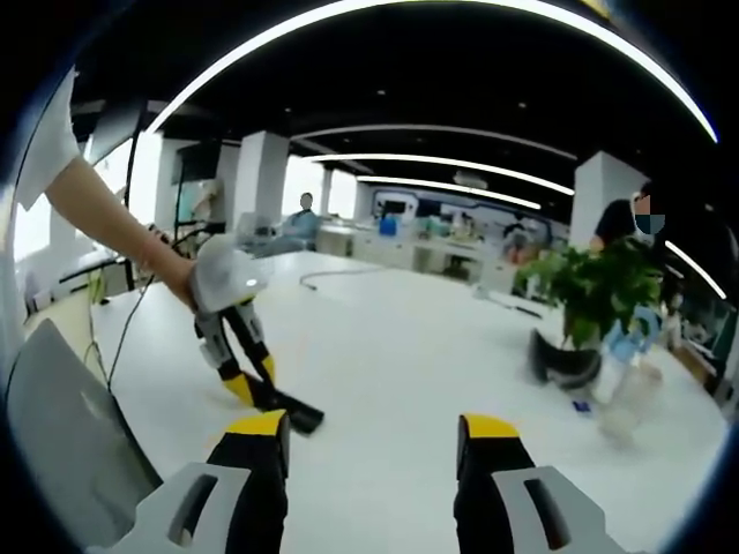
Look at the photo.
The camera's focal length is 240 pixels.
camera range to the spot at pixel <300, 479> (feet): 0.6
the remote control at <295, 411>/the spot at pixel <201, 362> closer to camera: remote control at <295, 411>
the spot at pixel <258, 196> camera distance (feet): 11.0
the spot at pixel <401, 292> vs the spot at pixel <292, 208> closest: spot at pixel <401, 292>
the spot at pixel <401, 292> distance from the remote control at <295, 411> (feet): 2.0
nearest pick (the spot at pixel <454, 172>, the spot at pixel <407, 227>): spot at pixel <407, 227>
the spot at pixel <454, 172> distance from the spot at pixel <300, 479> (feet): 18.0
